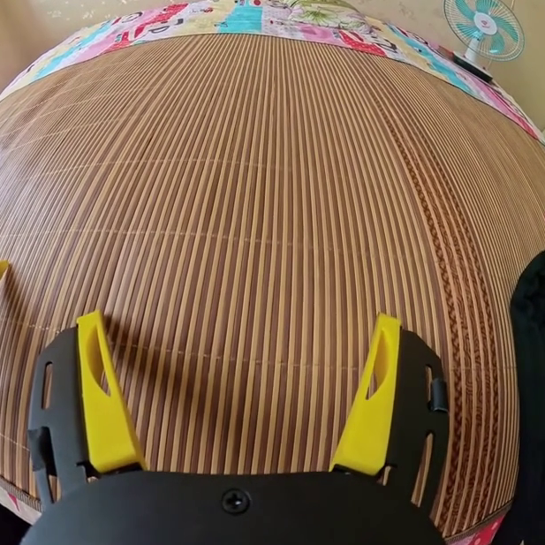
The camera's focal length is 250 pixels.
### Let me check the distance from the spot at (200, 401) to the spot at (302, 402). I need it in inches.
1.9

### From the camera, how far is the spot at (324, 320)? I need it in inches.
5.1

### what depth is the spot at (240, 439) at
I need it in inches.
3.8

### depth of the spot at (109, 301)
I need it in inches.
4.6

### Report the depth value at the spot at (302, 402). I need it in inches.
4.2

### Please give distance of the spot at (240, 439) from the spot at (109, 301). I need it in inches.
3.9

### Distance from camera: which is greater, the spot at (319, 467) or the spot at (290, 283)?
spot at (290, 283)

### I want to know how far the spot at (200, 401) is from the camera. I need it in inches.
4.0

